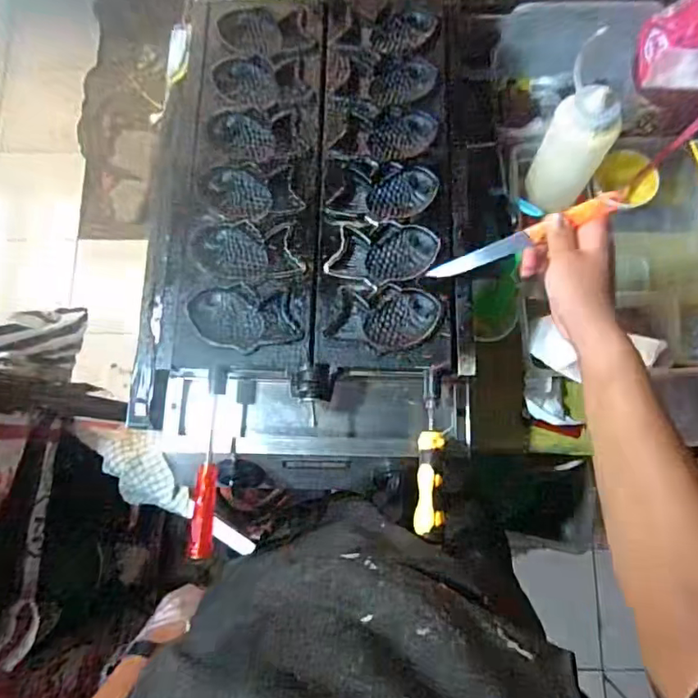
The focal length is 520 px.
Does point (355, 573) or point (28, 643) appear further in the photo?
point (28, 643)

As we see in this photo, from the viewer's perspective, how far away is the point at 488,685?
273 mm

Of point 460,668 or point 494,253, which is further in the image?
point 494,253

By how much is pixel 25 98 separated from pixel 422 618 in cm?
196.7

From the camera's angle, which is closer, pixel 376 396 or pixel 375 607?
pixel 375 607

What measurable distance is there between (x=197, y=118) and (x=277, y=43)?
14.3 centimetres

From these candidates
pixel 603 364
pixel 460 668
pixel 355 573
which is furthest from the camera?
pixel 603 364

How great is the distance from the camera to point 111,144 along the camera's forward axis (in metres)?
1.643

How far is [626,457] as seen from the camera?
0.430 metres

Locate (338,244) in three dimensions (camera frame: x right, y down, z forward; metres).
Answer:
(-0.012, -0.122, 0.603)

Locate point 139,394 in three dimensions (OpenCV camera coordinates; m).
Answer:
(-0.242, 0.053, 0.609)

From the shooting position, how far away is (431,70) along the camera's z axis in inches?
25.69

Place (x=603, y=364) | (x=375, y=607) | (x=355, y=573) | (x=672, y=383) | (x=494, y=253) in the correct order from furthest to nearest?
(x=672, y=383), (x=494, y=253), (x=603, y=364), (x=355, y=573), (x=375, y=607)

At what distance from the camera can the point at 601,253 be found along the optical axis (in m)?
0.474

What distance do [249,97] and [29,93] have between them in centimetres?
144.3

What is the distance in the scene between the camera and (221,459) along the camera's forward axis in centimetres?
60.8

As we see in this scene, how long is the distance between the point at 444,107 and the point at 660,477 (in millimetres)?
483

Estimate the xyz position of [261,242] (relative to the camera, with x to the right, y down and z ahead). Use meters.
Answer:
(-0.102, -0.125, 0.609)

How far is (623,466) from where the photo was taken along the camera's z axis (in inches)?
16.96

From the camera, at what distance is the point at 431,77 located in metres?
0.650

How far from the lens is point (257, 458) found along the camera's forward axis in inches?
24.20

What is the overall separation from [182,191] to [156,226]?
0.178 feet

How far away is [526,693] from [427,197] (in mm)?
501
